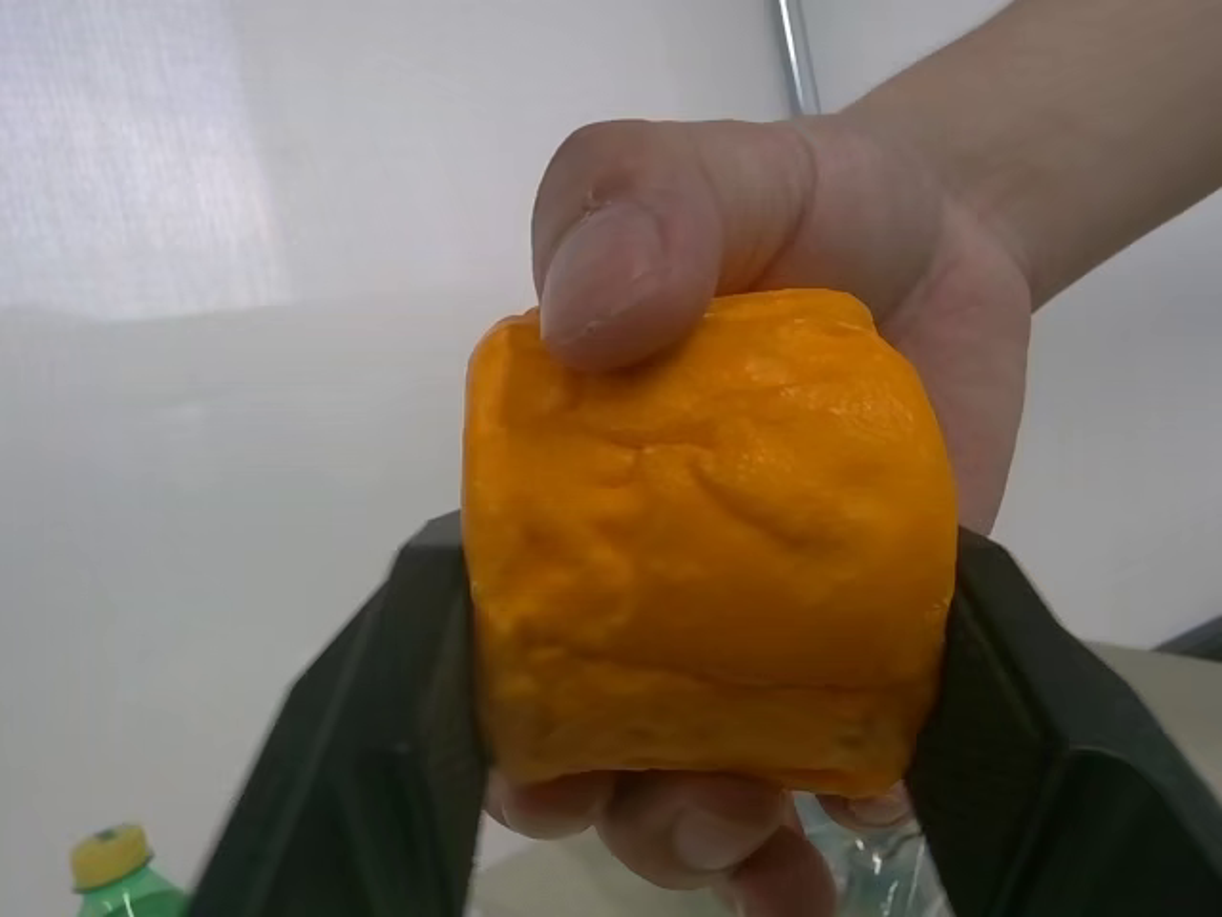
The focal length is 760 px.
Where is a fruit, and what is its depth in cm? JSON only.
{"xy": [711, 541], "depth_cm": 7.1}
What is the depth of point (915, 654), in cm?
7.3
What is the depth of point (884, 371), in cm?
7.7
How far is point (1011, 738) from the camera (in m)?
0.065
